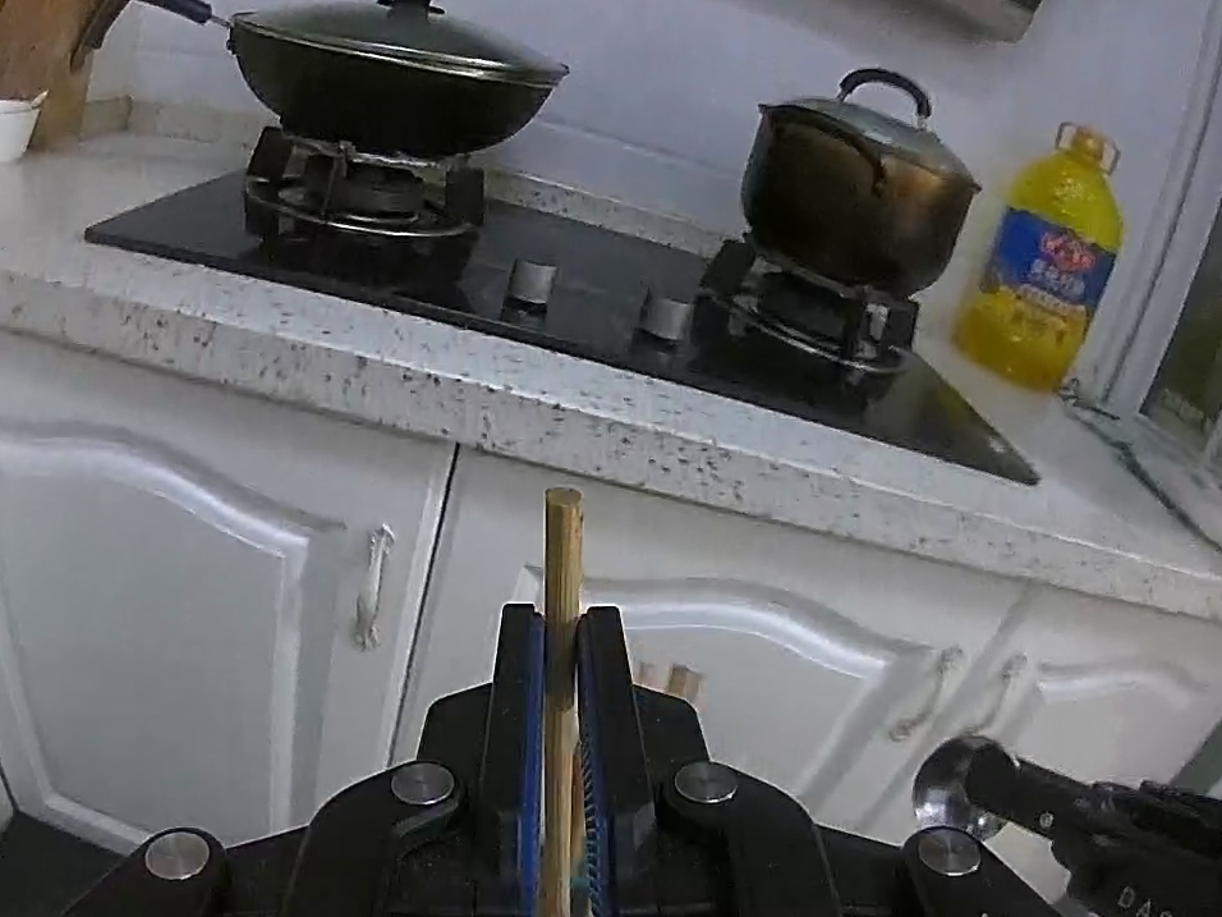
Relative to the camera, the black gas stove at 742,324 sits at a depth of 68.9 centimeters.
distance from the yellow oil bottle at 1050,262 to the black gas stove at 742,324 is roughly 46.7 centimeters
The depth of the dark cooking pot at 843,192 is 60.9 centimeters.
